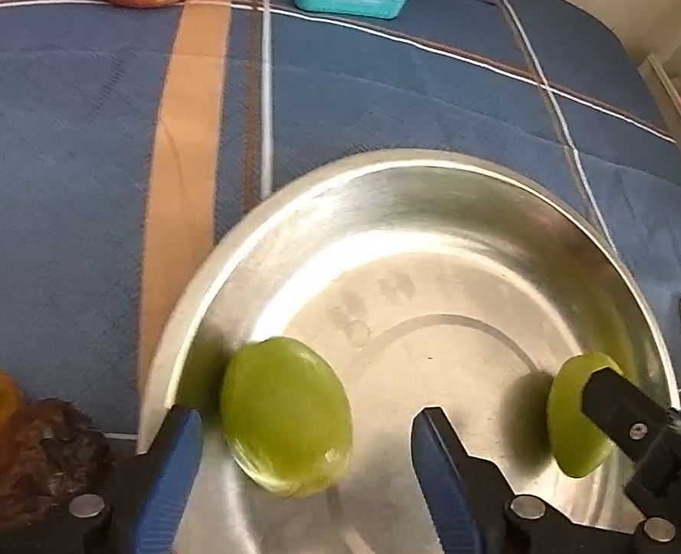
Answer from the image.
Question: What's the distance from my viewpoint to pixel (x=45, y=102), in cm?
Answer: 16.6 cm, roughly.

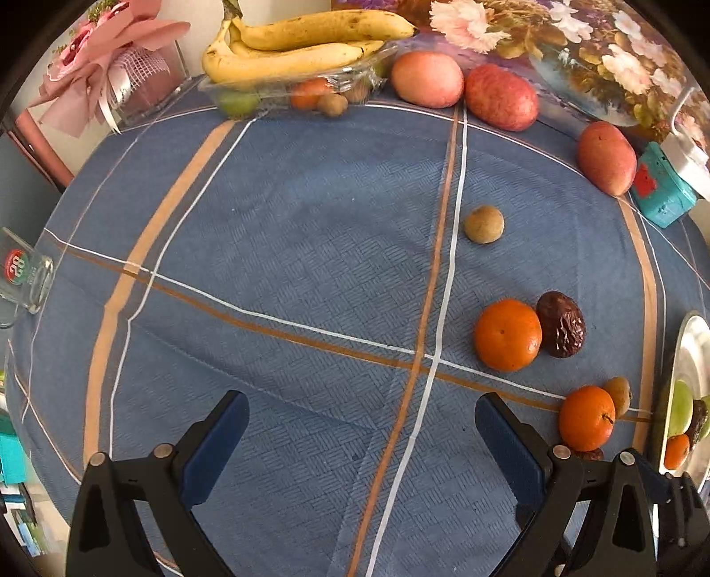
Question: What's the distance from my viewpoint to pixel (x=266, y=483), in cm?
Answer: 11.9 cm, roughly.

